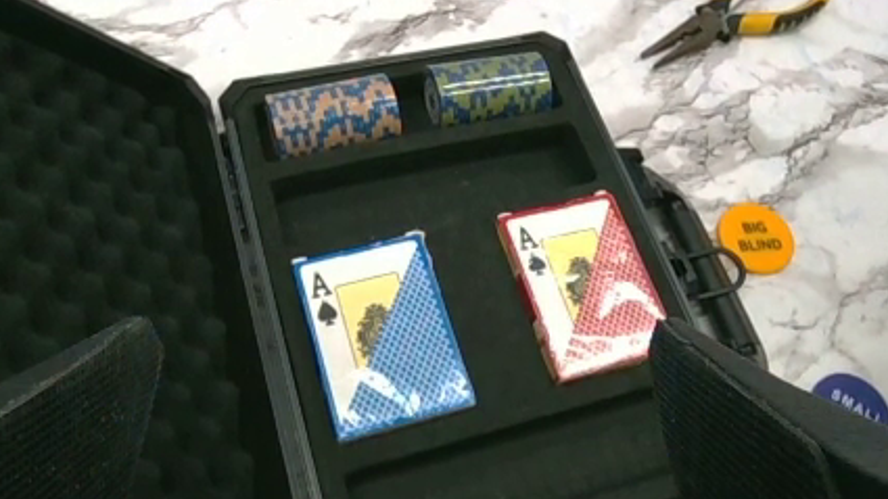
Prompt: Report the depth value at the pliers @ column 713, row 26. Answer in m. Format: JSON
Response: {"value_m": 0.578}

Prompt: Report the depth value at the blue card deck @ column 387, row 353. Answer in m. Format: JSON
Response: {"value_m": 0.382}

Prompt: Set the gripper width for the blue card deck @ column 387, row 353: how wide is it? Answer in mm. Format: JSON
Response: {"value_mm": 63}

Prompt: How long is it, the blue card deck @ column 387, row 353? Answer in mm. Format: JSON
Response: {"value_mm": 89}

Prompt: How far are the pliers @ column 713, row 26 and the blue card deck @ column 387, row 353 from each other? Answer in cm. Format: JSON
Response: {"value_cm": 35.7}

